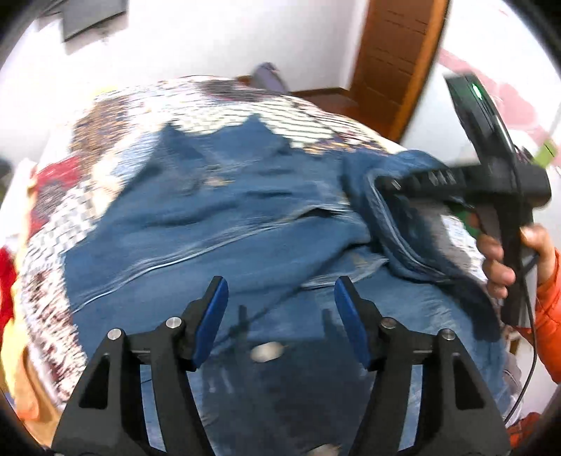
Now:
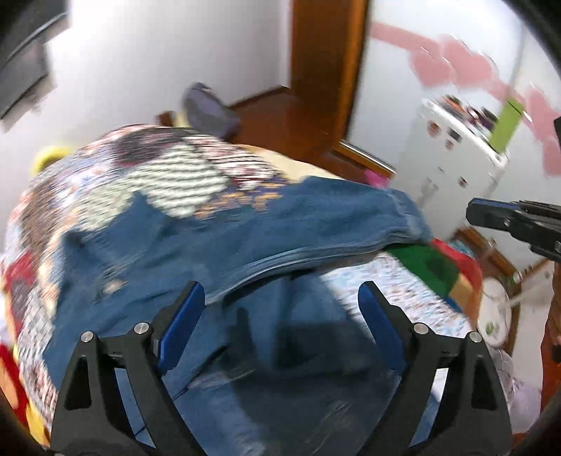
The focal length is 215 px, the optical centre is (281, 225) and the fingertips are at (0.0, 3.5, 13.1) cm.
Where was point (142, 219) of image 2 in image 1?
[257, 134]
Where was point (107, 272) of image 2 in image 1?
[211, 167]
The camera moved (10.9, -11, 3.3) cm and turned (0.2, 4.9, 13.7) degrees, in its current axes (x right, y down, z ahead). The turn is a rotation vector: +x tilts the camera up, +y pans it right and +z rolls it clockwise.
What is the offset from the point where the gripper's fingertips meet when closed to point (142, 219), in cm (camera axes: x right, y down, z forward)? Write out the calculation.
Same point in image 1: (257, 134)
Lens distortion: too large to triangulate
Estimated depth ≈ 26.1 cm
Right of the camera ≈ -19.8 cm
Down from the camera ≈ -0.8 cm
From the fingertips = (right, down, depth) − fingertips = (-19.8, -0.8, 26.1) − (0.0, 3.5, 13.1) = (-19.8, -4.3, 13.0) cm
Is that point where the fingertips would close? no
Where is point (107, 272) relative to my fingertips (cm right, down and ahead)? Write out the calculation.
Same point in image 1: (211, 167)
Lens distortion: too large to triangulate
Estimated depth ≈ 21.3 cm
Right of the camera ≈ -23.4 cm
Down from the camera ≈ 6.4 cm
From the fingertips = (right, down, depth) − fingertips = (-23.4, 6.4, 21.3) − (0.0, 3.5, 13.1) = (-23.4, 2.9, 8.2) cm
Is that point where the fingertips would close? no
